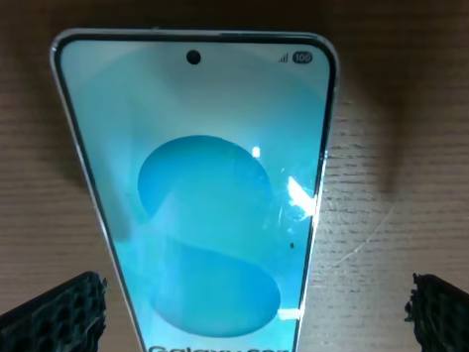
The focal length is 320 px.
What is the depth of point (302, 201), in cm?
9.8
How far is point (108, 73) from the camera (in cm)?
7.9
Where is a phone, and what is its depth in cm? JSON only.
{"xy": [199, 105], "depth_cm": 8.2}
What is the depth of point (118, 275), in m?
0.118
